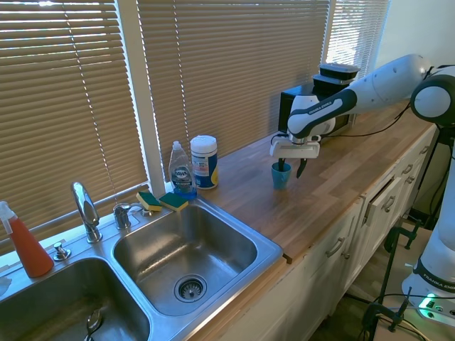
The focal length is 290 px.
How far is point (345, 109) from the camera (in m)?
0.814
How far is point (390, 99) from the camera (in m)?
0.754
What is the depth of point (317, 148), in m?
1.133
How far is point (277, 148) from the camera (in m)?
1.114
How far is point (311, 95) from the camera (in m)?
1.019
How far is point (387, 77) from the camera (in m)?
0.732
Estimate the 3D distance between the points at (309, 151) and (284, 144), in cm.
11.2
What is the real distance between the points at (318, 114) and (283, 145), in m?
0.257
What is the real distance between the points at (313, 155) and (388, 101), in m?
0.417
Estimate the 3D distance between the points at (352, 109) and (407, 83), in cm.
14.6
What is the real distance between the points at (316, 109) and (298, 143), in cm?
24.2
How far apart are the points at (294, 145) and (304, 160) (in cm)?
9.9
